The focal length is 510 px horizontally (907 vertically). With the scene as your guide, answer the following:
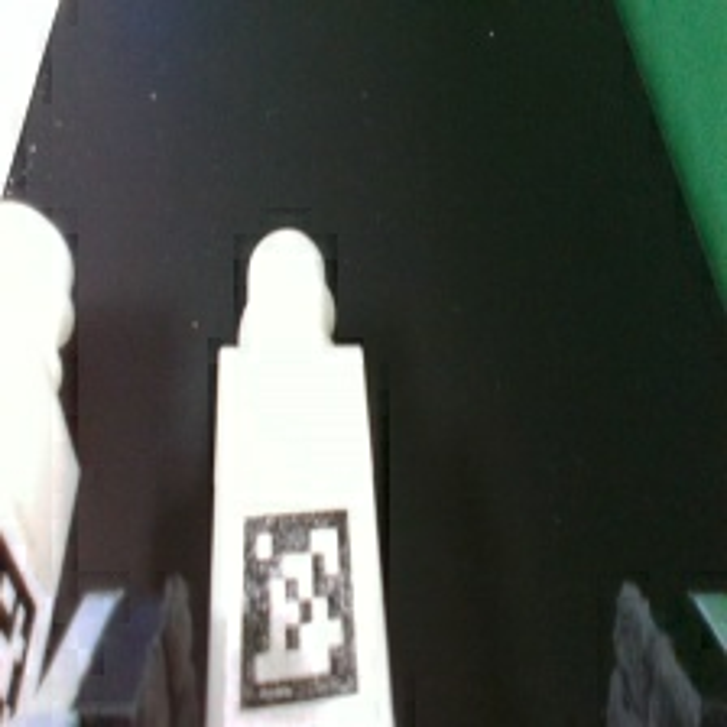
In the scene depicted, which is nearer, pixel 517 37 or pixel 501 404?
pixel 501 404

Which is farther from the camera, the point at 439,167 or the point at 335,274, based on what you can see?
the point at 439,167

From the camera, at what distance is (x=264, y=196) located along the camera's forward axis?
169 mm

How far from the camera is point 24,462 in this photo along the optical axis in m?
0.101

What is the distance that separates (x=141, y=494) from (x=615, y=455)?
13.1cm

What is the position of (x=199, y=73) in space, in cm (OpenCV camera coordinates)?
(-6.1, -5.8, 18.5)

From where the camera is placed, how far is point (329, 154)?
0.592ft

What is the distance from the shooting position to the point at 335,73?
19.8 centimetres

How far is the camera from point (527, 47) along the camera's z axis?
0.224m

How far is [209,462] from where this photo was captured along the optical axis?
131 millimetres

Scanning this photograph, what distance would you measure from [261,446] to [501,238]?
0.352ft

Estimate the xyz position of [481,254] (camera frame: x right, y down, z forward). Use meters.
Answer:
(0.038, -0.020, 0.174)

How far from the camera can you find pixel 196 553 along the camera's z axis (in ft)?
0.401

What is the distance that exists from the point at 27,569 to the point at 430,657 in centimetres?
8.6

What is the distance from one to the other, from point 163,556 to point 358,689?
5.7 cm

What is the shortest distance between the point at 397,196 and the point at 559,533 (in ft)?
0.268

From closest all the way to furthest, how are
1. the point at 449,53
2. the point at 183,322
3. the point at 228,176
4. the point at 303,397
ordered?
the point at 303,397
the point at 183,322
the point at 228,176
the point at 449,53

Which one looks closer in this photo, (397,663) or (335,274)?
(397,663)

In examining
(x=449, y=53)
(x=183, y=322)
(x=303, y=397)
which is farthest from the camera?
(x=449, y=53)

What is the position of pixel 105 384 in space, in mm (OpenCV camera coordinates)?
(-69, 4, 135)

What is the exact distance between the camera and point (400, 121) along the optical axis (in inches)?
7.60

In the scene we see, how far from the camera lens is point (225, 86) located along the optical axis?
0.608 ft

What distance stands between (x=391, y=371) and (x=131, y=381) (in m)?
0.071
